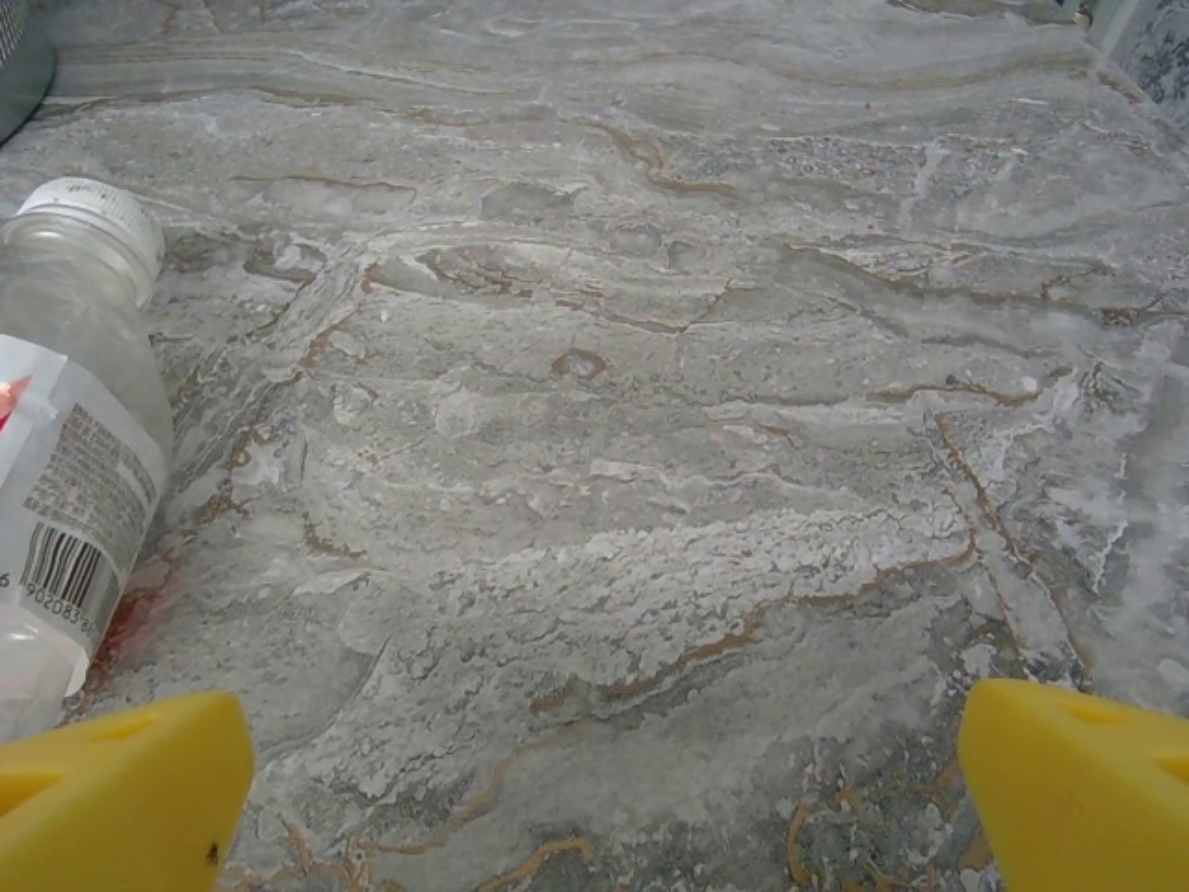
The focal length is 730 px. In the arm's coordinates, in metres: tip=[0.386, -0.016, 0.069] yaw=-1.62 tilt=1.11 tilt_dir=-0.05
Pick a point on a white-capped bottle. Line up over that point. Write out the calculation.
White-capped bottle: pixel (65, 428)
Where the gripper would land: (606, 814)
Error right in the picture ≈ -0.098 m
Error up in the picture ≈ 0.055 m
Picture right, in the arm's axes = (cos(yaw), sin(yaw)) = (cos(-1.62), sin(-1.62)) = (-0.049, -0.999)
Picture up, in the arm's axes = (-sin(yaw), cos(yaw)) = (0.999, -0.049)
Move = error right × picture right + error up × picture up = -0.098 × (-0.049, -0.999) + 0.055 × (0.999, -0.049) = (0.060, 0.095) m
Goal = tip + move = (0.386, -0.016) + (0.060, 0.095) = (0.446, 0.079) m
Length of the move = √(0.060² + 0.095²) = 0.112 m
Already lined up (within 0.02 m)? 0.112 ≥ 0.02, so no
